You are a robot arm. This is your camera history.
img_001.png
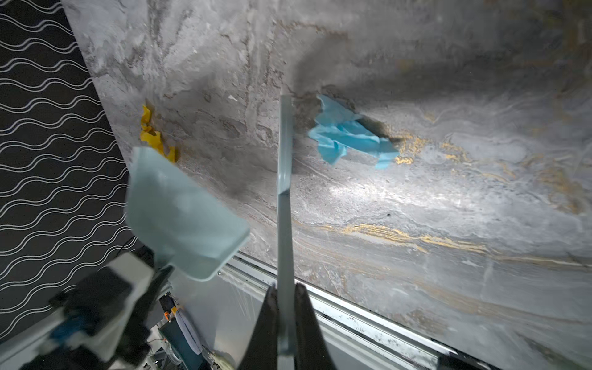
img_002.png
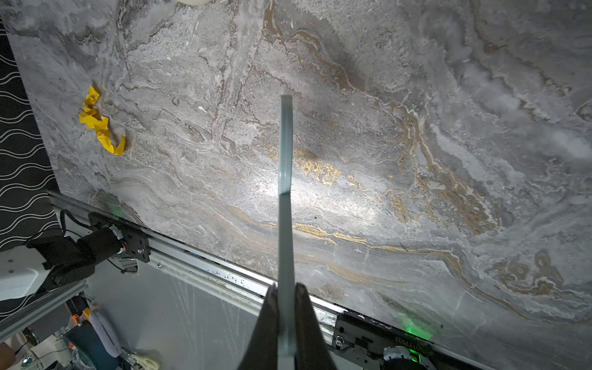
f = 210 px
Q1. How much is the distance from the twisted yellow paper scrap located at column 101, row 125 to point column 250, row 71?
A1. roughly 33.6 centimetres

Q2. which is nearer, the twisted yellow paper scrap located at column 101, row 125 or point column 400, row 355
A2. point column 400, row 355

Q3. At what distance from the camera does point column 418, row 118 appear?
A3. roughly 20.1 centimetres

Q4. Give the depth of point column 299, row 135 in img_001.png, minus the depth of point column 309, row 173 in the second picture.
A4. -4.4 centimetres

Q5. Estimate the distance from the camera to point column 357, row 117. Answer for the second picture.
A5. roughly 22.2 centimetres

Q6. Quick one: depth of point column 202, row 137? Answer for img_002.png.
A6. roughly 31.3 centimetres

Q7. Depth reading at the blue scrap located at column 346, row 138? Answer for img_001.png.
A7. roughly 18.6 centimetres

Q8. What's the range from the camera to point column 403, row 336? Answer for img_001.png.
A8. roughly 22.8 centimetres

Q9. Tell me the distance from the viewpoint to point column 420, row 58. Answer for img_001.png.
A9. roughly 14.1 centimetres

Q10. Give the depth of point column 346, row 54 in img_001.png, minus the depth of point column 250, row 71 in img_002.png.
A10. -8.6 centimetres

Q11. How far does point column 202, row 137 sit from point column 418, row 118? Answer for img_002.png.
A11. roughly 27.7 centimetres

